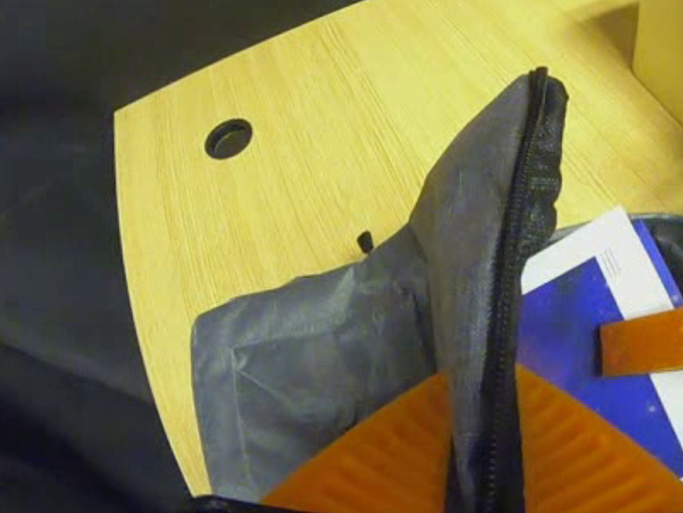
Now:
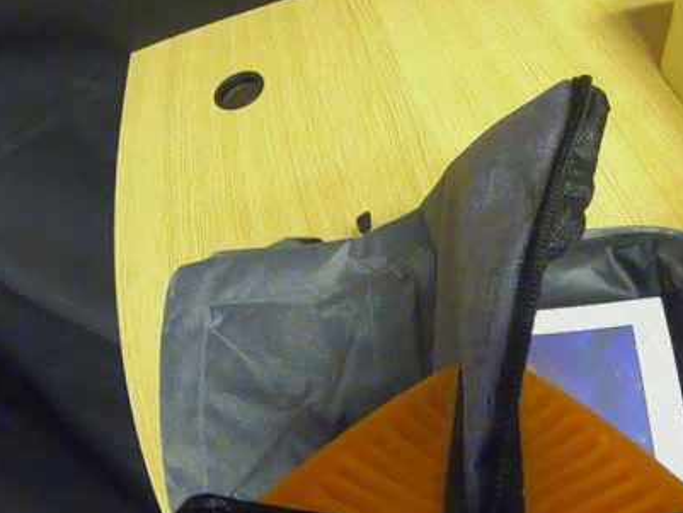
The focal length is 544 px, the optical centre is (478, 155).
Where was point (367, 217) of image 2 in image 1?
[365, 239]
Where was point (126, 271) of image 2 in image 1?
[147, 327]
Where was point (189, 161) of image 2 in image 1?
[191, 213]
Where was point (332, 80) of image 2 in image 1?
[319, 118]
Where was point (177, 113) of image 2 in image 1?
[171, 167]
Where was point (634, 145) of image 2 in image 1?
[617, 146]
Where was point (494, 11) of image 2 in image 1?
[465, 32]
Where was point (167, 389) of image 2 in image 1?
[207, 434]
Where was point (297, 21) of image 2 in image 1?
[275, 64]
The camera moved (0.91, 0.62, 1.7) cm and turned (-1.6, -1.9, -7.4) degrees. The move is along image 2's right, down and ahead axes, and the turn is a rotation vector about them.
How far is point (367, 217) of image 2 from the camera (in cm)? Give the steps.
Match in image 1: (365, 239)
Lens distortion: too large to triangulate
Depth by eye ≈ 44.2 cm
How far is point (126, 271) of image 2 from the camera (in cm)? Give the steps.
Match in image 1: (147, 327)
Lens distortion: too large to triangulate
Depth by eye ≈ 41.2 cm
